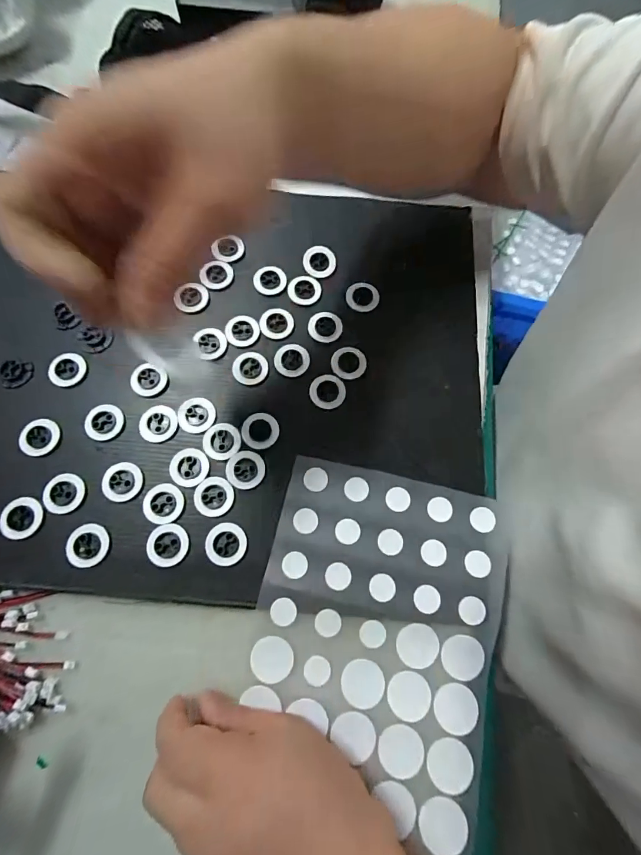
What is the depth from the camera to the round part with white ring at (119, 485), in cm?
27.7
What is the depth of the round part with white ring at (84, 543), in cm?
26.3
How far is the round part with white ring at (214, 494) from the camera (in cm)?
27.4
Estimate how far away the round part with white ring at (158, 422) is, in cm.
28.9
